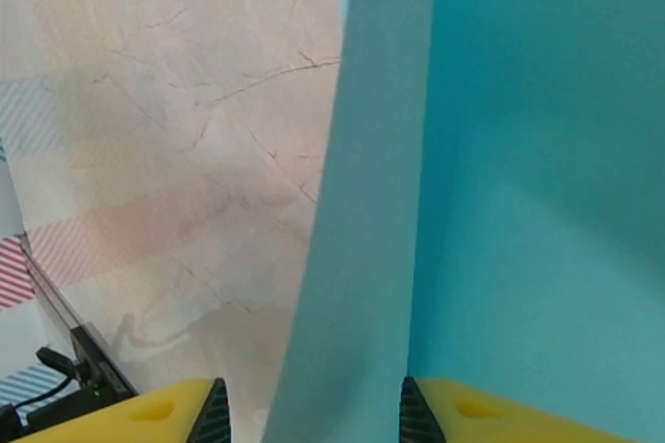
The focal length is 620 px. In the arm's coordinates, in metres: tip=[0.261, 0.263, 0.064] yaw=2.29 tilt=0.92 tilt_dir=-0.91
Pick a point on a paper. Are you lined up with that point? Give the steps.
Paper: at (617, 267)
Where the gripper would land if lowered vertically: (534, 280)
Gap right in the image ≈ 0.015 m
Gap up in the image ≈ 0.011 m
Image right, in the arm's axes = (cos(yaw), sin(yaw)) = (cos(2.29), sin(2.29)) = (-0.659, 0.752)
Image up, in the arm's axes = (-sin(yaw), cos(yaw)) = (-0.752, -0.659)
Move = gap right * image right + gap up * image up = 0.015 * (-0.659, 0.752) + 0.011 * (-0.752, -0.659) = (-0.018, 0.004) m
Target = tip + move = (0.261, 0.263) + (-0.018, 0.004) = (0.243, 0.267) m
Distance to move = sqrt((-0.018)^2 + 0.004^2) = 0.018 m
Lined up (within 0.02 m)? 0.018 < 0.02, so yes
